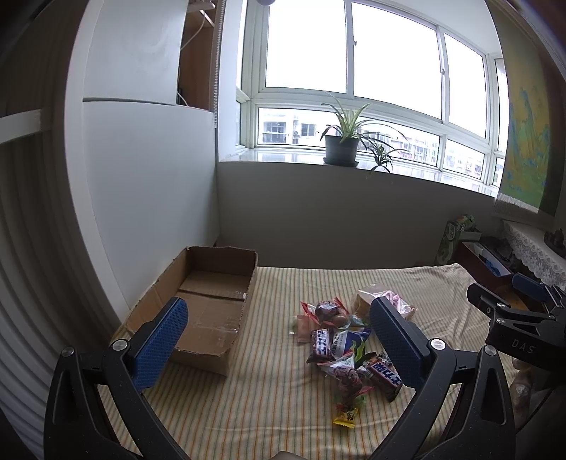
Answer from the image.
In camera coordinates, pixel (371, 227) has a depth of eighty-nine centimetres.
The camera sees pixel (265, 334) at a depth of thirty-three centimetres.
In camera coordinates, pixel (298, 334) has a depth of thirty-two centimetres.
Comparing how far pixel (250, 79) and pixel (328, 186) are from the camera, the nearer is pixel (328, 186).
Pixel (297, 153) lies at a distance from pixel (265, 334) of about one hundred nine centimetres.
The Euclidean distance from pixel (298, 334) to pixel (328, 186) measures sixty-four centimetres.
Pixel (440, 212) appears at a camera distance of eighty-four centimetres.
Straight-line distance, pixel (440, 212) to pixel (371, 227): thirty-nine centimetres.
